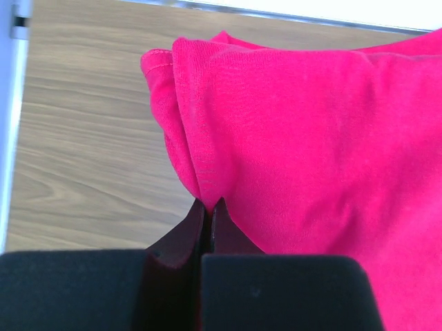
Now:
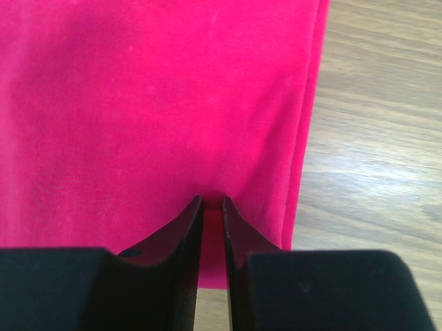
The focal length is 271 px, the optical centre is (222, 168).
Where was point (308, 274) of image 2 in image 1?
on the gripper
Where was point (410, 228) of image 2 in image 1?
out of view
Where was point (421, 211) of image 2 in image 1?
out of view
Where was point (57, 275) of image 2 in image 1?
on the gripper
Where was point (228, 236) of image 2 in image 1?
on the gripper
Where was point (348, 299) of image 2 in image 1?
on the gripper
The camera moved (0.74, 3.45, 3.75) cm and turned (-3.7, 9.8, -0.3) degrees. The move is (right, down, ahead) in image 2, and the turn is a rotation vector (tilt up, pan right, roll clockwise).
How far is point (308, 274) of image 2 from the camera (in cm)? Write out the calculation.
Match in image 1: it moves with the camera, so can't triangulate
Depth by eye ≈ 3.1 cm
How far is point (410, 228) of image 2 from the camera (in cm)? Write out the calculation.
Match in image 1: out of view, so can't triangulate
Depth by eye ≈ 16.2 cm
